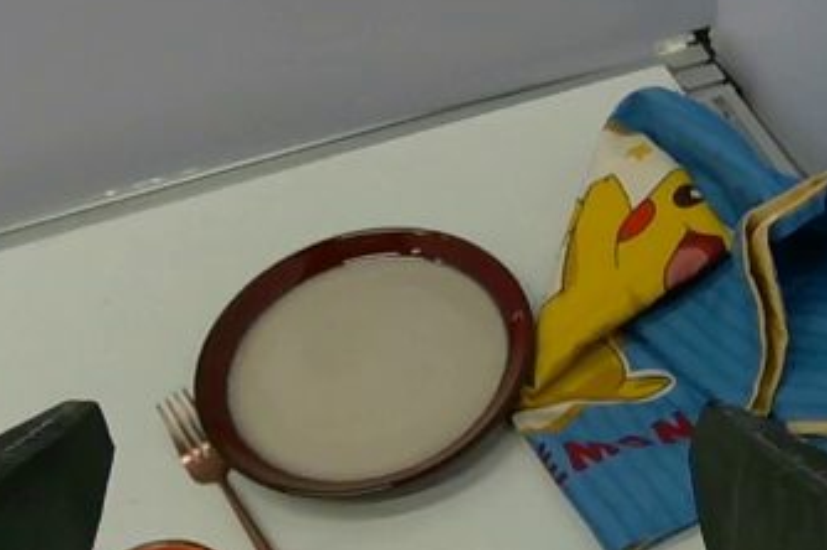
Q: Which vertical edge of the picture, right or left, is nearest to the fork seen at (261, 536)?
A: left
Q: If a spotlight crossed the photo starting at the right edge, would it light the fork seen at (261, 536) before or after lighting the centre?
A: after
